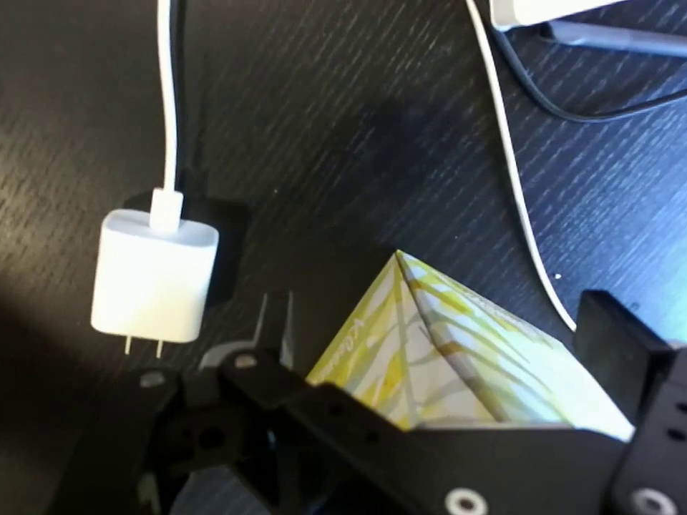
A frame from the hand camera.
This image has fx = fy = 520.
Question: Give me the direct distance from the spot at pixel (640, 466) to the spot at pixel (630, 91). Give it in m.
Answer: 0.205 m.

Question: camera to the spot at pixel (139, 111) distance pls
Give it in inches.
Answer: 7.9 in.

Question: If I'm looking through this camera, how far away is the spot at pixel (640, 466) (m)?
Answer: 0.076 m.

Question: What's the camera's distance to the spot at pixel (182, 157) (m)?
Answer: 0.210 m.

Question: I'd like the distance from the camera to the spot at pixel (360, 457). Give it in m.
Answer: 0.080 m.

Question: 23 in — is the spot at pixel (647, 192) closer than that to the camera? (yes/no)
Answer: Yes.

